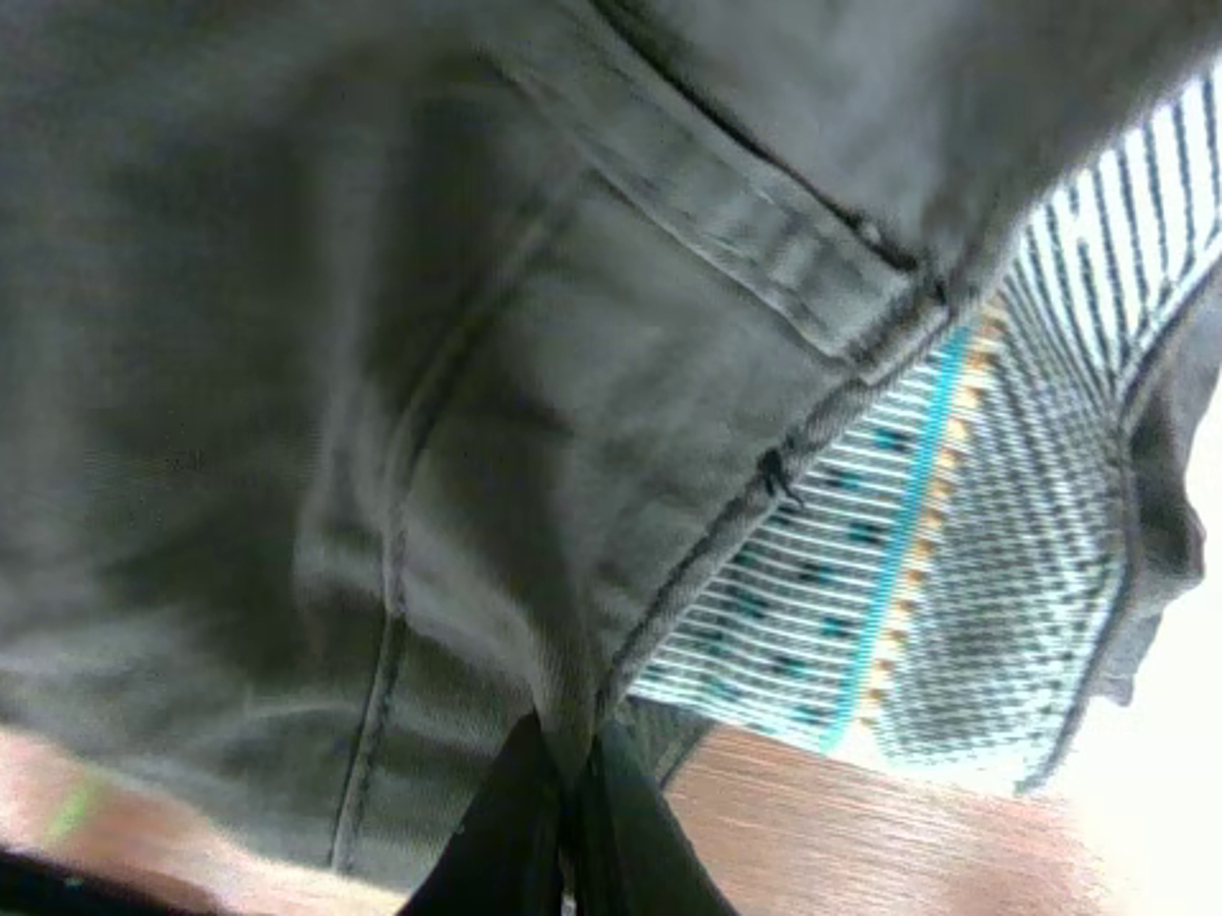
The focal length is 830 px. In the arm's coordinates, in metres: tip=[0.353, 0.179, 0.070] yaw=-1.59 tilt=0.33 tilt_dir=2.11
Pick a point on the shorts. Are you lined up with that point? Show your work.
Shorts: pixel (269, 384)
Where the gripper would land: (684, 419)
Gap right in the picture ≈ -0.080 m
Gap up in the picture ≈ 0.001 m
Picture right, in the arm's axes = (cos(yaw), sin(yaw)) = (cos(-1.59), sin(-1.59)) = (-0.019, -1.000)
Picture up, in the arm's axes = (-sin(yaw), cos(yaw)) = (1.000, -0.019)
Move = gap right × picture right + gap up × picture up = -0.080 × (-0.019, -1.000) + 0.001 × (1.000, -0.019) = (0.003, 0.080) m
Target = tip + move = (0.353, 0.179) + (0.003, 0.080) = (0.356, 0.259) m
Distance to move = √(0.003² + 0.080²) = 0.080 m
Lined up (within 0.02 m)? 0.080 ≥ 0.02, so no
